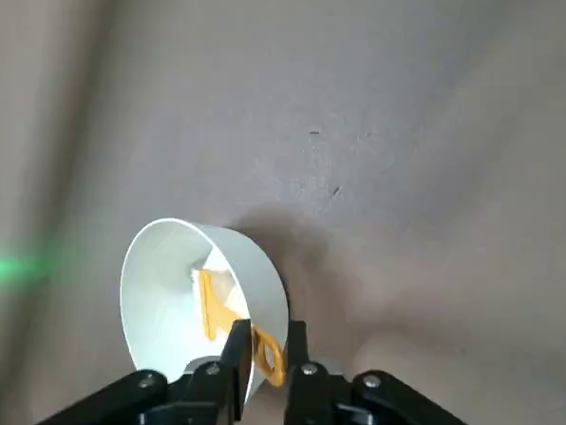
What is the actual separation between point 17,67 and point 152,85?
0.282 meters

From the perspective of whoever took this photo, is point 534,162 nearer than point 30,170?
Yes

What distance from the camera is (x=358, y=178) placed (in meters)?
0.185

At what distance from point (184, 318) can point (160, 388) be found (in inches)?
5.98

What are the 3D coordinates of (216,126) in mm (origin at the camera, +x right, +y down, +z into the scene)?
(-44, -57, 244)

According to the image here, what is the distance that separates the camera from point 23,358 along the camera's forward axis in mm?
497

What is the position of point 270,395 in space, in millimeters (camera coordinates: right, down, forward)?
(-8, 115, 232)

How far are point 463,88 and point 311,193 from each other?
0.089 metres

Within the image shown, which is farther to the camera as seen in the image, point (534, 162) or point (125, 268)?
point (125, 268)

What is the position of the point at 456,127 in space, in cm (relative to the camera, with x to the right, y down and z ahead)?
(7.5, -3.6, 15.6)

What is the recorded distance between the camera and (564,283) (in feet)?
0.448

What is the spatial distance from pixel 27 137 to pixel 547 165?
0.512 m

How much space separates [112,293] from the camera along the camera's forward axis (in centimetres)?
34.2

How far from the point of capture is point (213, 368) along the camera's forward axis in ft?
0.361

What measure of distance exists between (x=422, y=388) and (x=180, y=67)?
24.9 cm

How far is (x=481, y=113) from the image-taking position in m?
0.149

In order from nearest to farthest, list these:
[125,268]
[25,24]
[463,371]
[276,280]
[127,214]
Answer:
1. [463,371]
2. [276,280]
3. [125,268]
4. [127,214]
5. [25,24]

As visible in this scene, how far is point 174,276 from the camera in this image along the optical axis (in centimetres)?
25.0

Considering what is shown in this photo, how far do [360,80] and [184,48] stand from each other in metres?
0.142

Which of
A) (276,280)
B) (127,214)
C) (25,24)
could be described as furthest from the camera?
(25,24)

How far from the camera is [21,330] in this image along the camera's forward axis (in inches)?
19.39

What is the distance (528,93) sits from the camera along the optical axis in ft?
0.457
